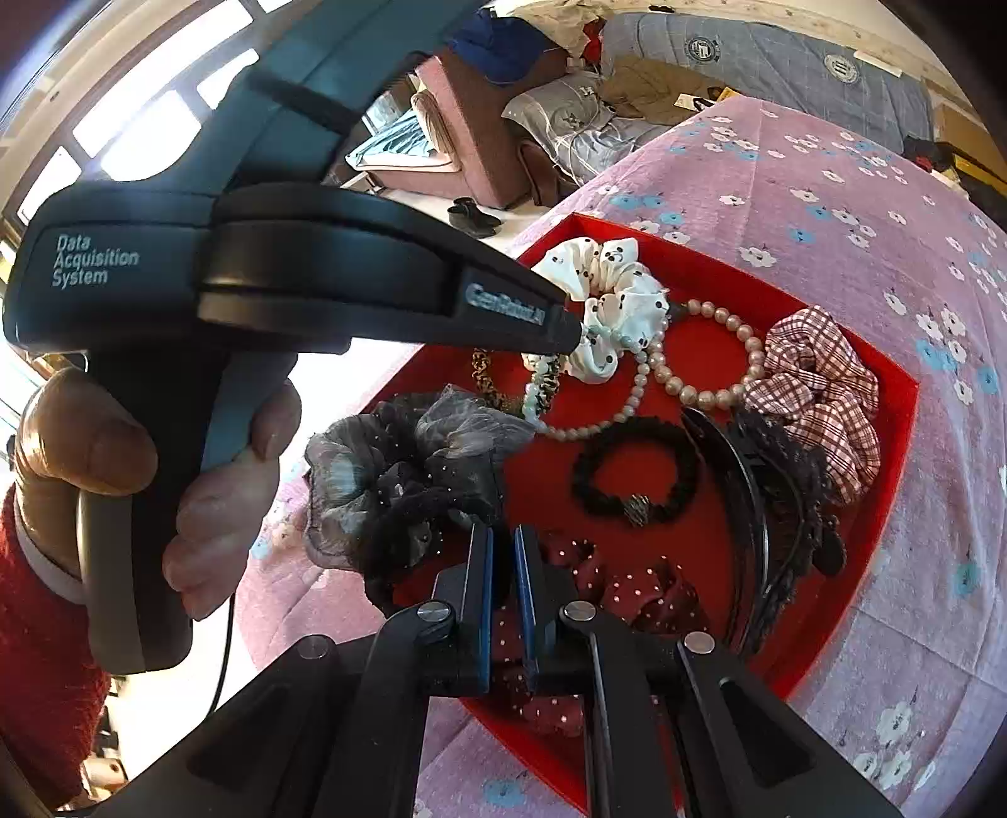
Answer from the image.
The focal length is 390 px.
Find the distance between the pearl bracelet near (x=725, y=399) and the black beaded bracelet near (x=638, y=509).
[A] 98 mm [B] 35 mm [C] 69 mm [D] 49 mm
[C]
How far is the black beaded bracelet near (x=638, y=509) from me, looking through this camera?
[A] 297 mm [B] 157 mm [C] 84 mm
[B]
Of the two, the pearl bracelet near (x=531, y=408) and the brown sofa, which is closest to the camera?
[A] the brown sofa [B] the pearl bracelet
[B]
